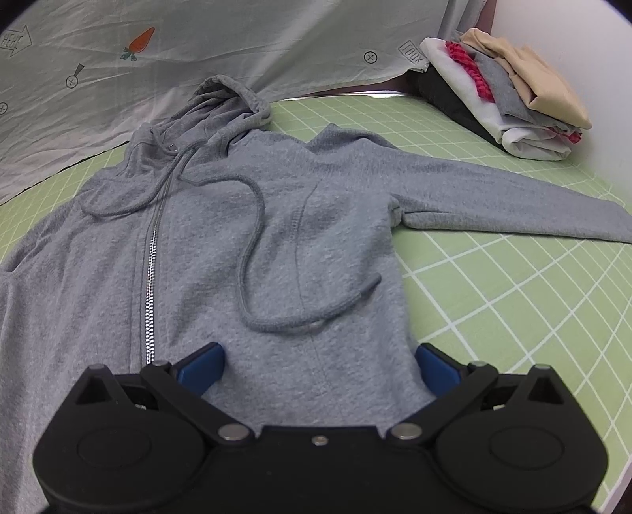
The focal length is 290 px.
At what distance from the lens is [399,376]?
0.380 ft

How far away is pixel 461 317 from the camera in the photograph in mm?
175

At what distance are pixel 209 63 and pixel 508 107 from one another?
49.9 cm

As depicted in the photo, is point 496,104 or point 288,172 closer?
point 288,172

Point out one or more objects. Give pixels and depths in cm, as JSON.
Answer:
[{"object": "white printed sheet", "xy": [236, 47], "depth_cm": 38.6}, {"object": "green grid mat", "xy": [513, 295], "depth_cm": 18.8}, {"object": "grey zip-up hoodie", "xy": [236, 237], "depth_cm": 19.2}, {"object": "zipper", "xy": [149, 277], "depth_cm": 17.1}]

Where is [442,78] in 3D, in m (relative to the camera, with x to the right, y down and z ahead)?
(0.236, -0.387, 0.455)

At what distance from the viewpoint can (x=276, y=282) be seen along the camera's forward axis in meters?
0.174

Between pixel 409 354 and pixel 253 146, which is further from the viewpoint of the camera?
pixel 253 146

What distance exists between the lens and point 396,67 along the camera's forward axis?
49.6cm

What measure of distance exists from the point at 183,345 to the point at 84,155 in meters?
0.478

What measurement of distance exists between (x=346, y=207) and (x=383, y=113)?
33.8cm

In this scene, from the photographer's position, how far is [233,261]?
0.596 feet

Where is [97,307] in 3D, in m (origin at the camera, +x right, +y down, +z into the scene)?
(-0.148, 0.021, 0.153)

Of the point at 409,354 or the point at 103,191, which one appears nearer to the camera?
the point at 409,354

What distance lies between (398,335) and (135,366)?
0.464ft

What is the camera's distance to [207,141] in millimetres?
279

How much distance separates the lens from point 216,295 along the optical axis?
0.549 feet

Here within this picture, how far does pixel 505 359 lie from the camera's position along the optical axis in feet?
0.505
